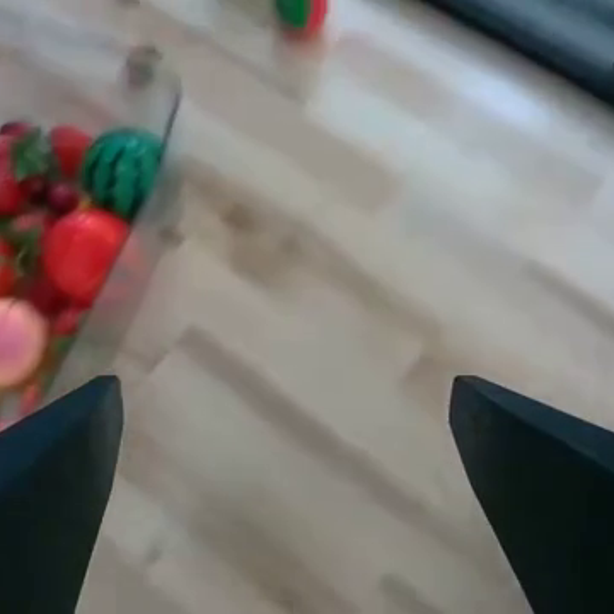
Input: Is the striped green melon skinnier than 0.11 m? Format: JSON
Output: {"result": true}
Input: where is the striped green melon at (121, 162) relative to the red strawberry at (72, 142) in camera left/right, up/down, forward/back terms? (Unit: meters) Use signs: + is right and down and forward. Format: JSON
Output: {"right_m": 0.044, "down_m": 0.025, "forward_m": -0.042}
